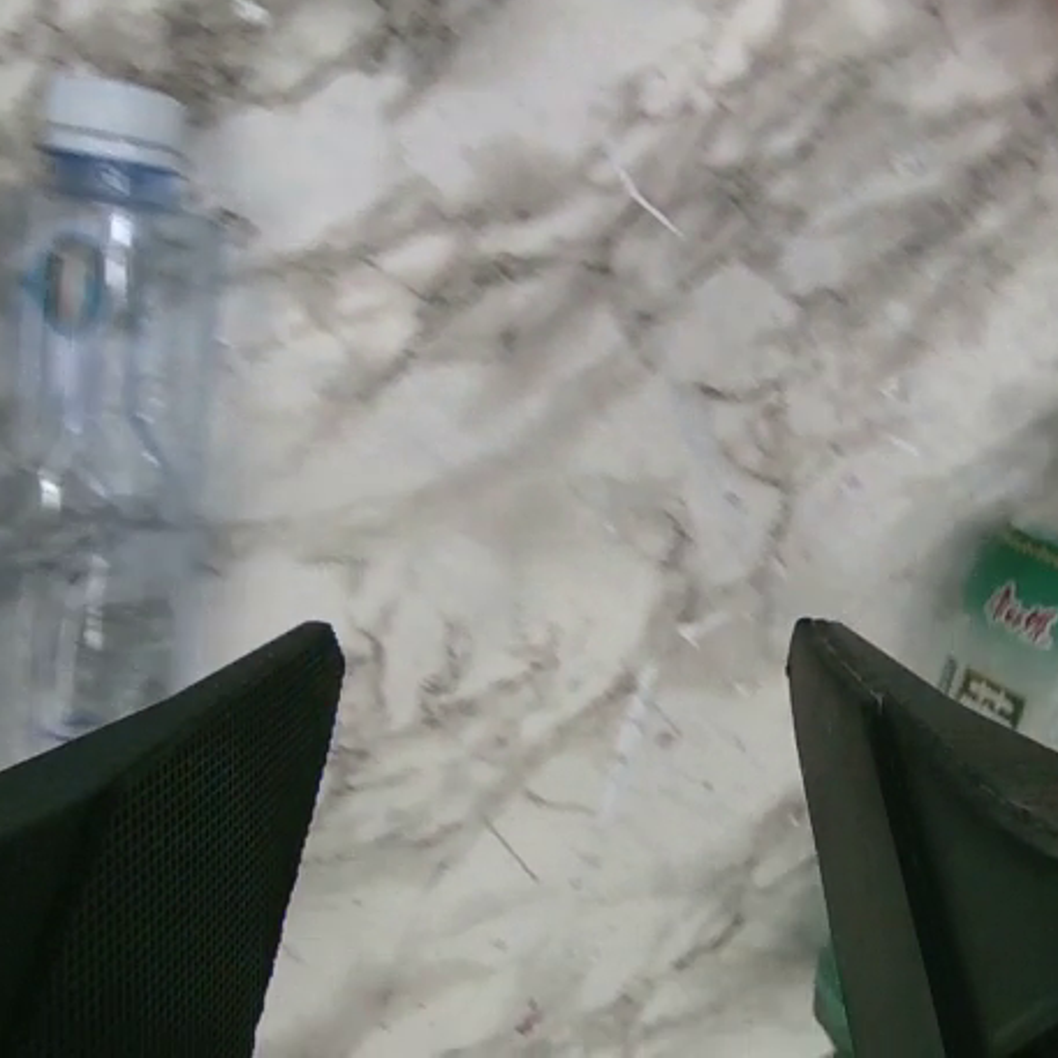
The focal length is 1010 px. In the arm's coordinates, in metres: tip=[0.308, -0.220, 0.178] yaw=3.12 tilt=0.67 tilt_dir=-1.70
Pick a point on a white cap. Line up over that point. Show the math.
White cap: pixel (114, 119)
Where the gripper would land: (534, 463)
Error right in the picture ≈ -0.101 m
Error up in the picture ≈ 0.093 m
Picture right, in the arm's axes = (cos(yaw), sin(yaw)) = (cos(3.12), sin(3.12)) = (-1.000, 0.022)
Picture up, in the arm's axes = (-sin(yaw), cos(yaw)) = (-0.022, -1.000)
Move = error right × picture right + error up × picture up = -0.101 × (-1.000, 0.022) + 0.093 × (-0.022, -1.000) = (0.099, -0.095) m
Target = tip + move = (0.308, -0.220) + (0.099, -0.095) = (0.407, -0.315) m
Length of the move = √(0.099² + (-0.095)²) = 0.137 m
Lined up before moving (within 0.02 m)? 0.137 ≥ 0.02, so no
